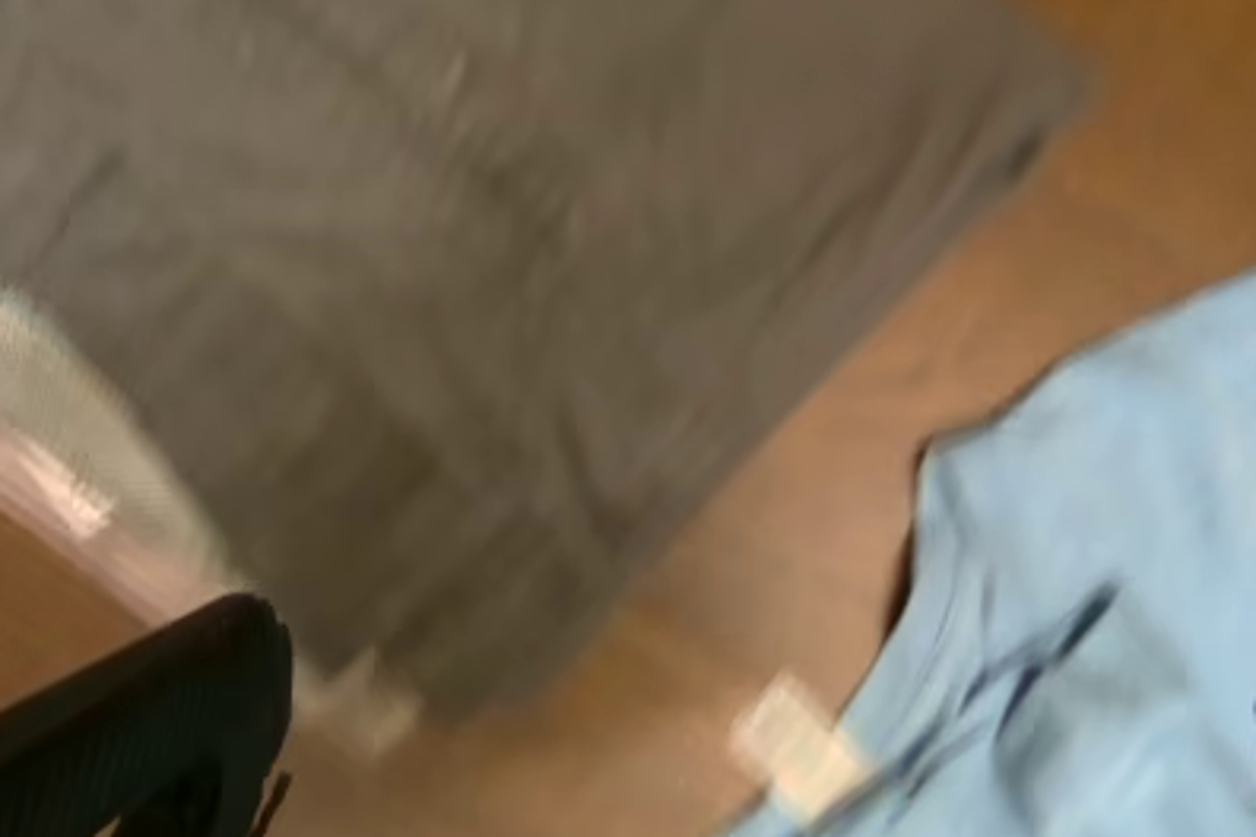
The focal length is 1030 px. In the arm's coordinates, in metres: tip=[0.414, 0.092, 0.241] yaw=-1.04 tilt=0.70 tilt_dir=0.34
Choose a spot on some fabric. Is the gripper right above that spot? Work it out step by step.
Fabric: at (451, 112)
Where the gripper would land: (656, 568)
Gap right in the picture ≈ -0.064 m
Gap up in the picture ≈ 0.124 m
Picture right, in the arm's axes = (cos(yaw), sin(yaw)) = (cos(-1.04), sin(-1.04)) = (0.506, -0.862)
Picture up, in the arm's axes = (-sin(yaw), cos(yaw)) = (0.862, 0.506)
Move = gap right × picture right + gap up × picture up = -0.064 × (0.506, -0.862) + 0.124 × (0.862, 0.506) = (0.075, 0.118) m
Target = tip + move = (0.414, 0.092) + (0.075, 0.118) = (0.489, 0.210) m
Distance to move = √(0.075² + 0.118²) = 0.140 m
Lined up (within 0.02 m)? 0.140 ≥ 0.02, so no
